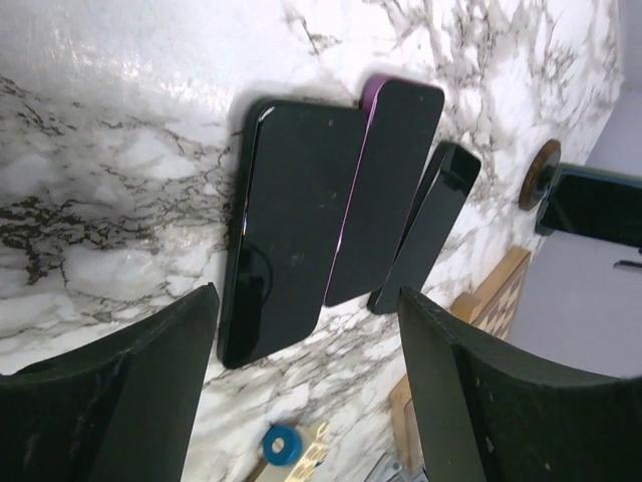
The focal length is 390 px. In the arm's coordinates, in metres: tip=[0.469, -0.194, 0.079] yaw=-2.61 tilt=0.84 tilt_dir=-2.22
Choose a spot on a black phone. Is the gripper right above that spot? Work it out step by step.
Black phone: at (302, 146)
Going straight down, the gripper lands at: (222, 238)
Offset right in the picture ≈ 0.042 m
Offset up in the picture ≈ 0.036 m
Picture right, in the arm's axes = (cos(yaw), sin(yaw)) = (cos(-2.61), sin(-2.61)) = (-0.862, -0.507)
Picture up, in the arm's axes = (-sin(yaw), cos(yaw)) = (0.507, -0.862)
Move = offset right × picture right + offset up × picture up = 0.042 × (-0.862, -0.507) + 0.036 × (0.507, -0.862) = (-0.018, -0.052) m
New position = tip + move = (0.469, -0.194) + (-0.018, -0.052) = (0.451, -0.246) m
Length of the move = √((-0.018)² + (-0.052)²) = 0.055 m
Lined up (within 0.02 m)? 0.055 ≥ 0.02, so no
